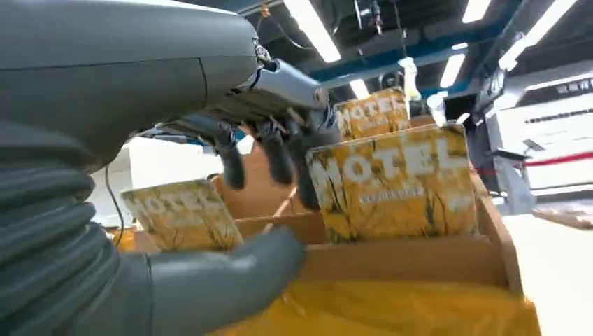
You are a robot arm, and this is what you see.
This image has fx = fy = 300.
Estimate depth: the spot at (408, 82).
Its depth is about 182.1 centimetres.
